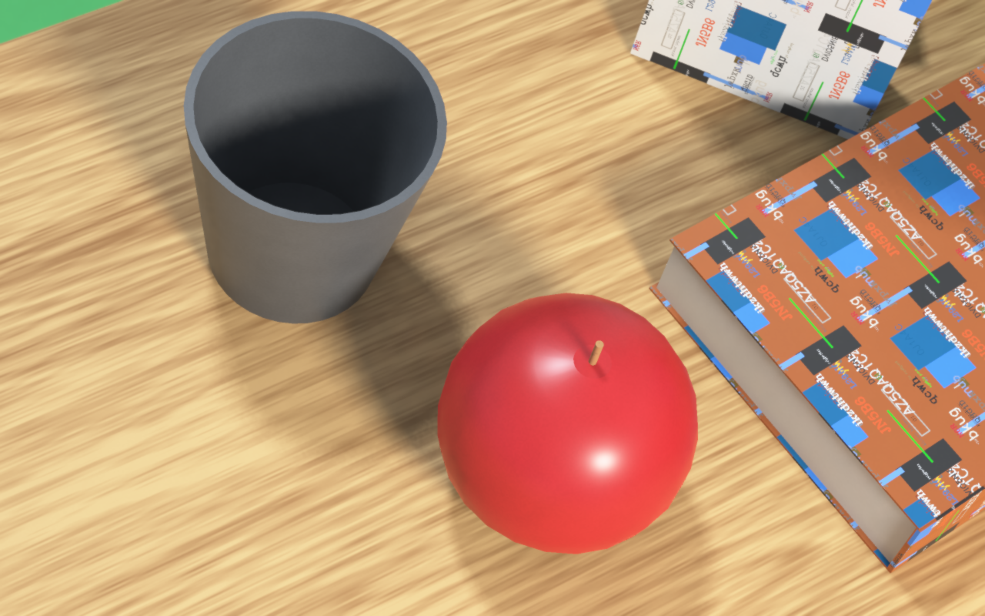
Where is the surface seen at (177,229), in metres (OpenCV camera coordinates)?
(-0.107, -0.027, 0.766)

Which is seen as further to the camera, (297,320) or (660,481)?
(297,320)

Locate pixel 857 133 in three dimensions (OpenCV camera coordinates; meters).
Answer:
(0.135, -0.064, 0.833)

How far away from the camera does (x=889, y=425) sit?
0.736 m

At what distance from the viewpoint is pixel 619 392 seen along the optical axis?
0.674 m

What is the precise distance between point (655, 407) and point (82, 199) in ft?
0.717

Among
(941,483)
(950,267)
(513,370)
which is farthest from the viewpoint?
(950,267)

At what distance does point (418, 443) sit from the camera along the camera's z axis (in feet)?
2.422

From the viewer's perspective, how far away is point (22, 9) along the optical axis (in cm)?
180.1

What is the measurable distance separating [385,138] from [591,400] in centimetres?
13.1

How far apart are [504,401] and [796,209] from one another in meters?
0.157

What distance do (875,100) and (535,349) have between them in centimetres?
20.6

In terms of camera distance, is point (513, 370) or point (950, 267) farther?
point (950, 267)

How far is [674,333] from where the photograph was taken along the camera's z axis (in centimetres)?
77.9

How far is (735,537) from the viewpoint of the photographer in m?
0.740

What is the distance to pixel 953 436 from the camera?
2.421ft

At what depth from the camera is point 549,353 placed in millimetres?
677
